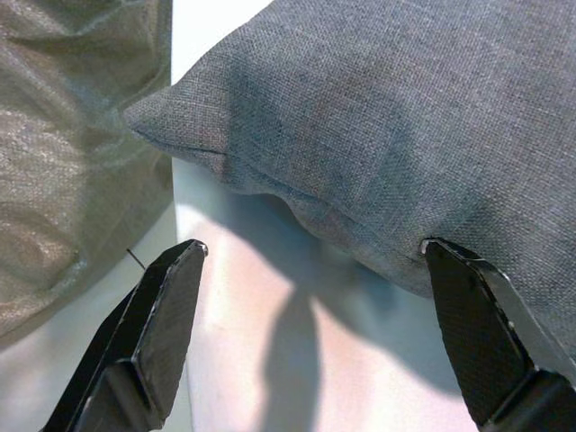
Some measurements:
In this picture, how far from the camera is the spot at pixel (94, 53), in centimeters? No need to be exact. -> around 33 cm
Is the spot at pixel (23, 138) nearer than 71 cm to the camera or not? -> yes
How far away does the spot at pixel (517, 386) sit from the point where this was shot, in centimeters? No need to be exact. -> around 7 cm
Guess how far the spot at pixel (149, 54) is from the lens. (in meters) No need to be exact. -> around 0.37 m
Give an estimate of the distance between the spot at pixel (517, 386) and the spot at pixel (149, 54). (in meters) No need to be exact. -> around 0.40 m
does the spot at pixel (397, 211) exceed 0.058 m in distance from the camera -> yes
